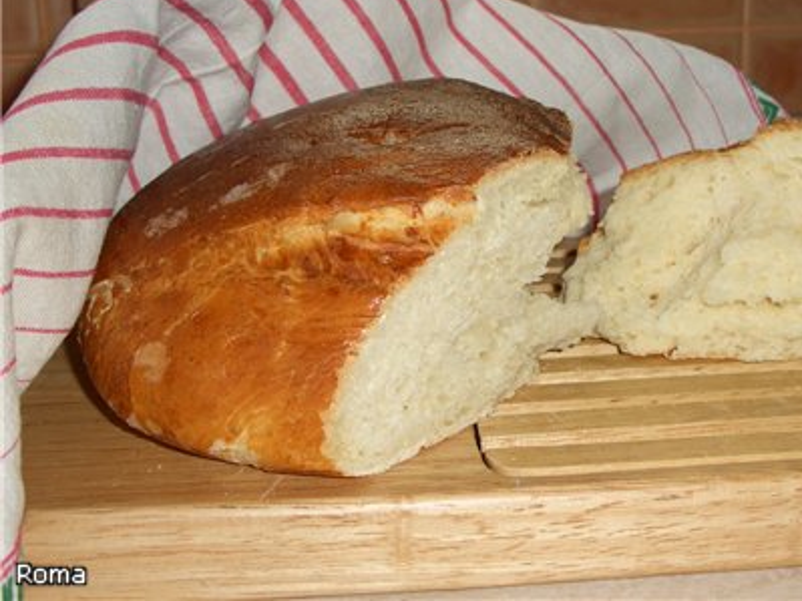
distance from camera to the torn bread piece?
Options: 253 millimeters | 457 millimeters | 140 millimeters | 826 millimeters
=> 826 millimeters
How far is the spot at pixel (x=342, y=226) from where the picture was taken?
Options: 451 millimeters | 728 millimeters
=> 728 millimeters
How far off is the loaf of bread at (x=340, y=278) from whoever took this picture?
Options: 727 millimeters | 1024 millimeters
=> 727 millimeters
